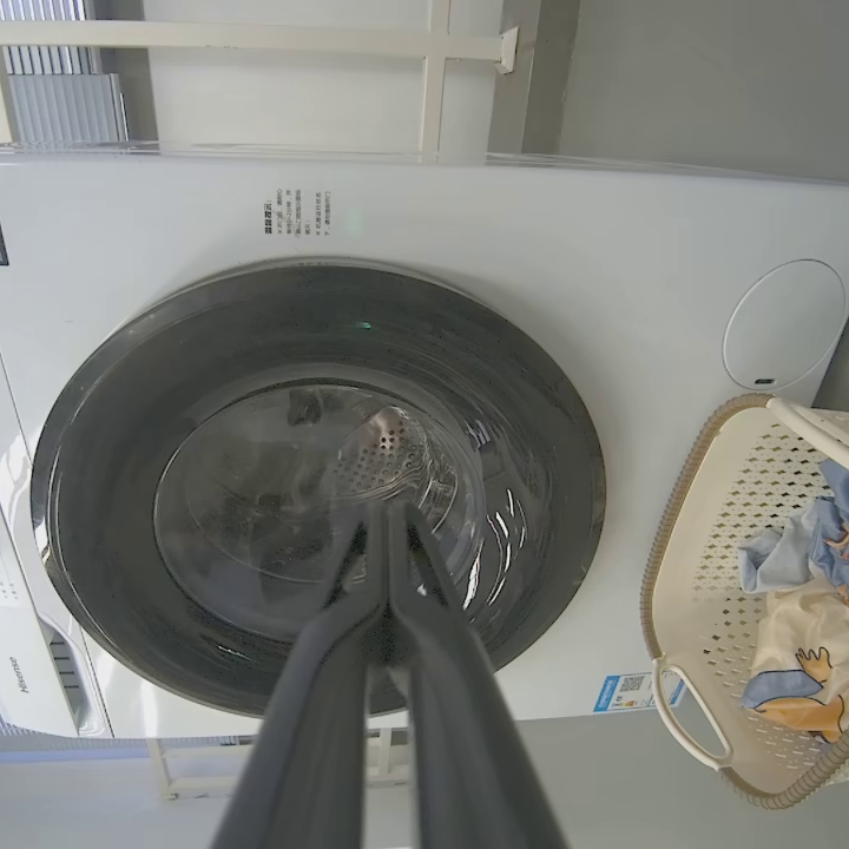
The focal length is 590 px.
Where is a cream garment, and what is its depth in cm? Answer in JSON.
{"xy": [823, 656], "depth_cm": 43.1}
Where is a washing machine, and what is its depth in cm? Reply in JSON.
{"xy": [199, 343], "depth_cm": 38.9}
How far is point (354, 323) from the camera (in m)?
0.390
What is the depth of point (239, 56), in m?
1.108
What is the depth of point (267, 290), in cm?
37.8
